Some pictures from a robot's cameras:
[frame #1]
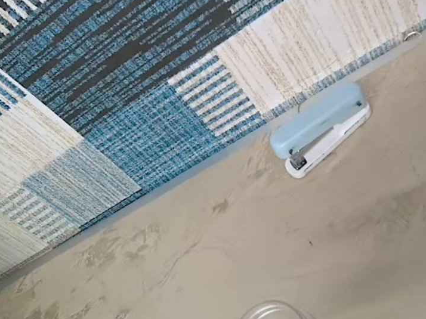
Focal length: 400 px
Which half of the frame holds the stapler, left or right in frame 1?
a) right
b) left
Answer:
a)
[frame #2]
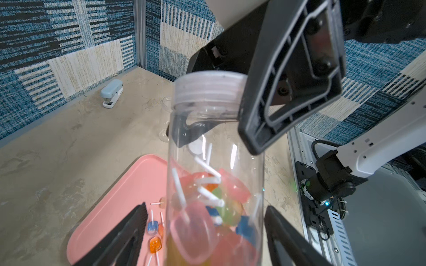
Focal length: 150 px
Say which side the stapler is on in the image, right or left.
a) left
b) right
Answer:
a)
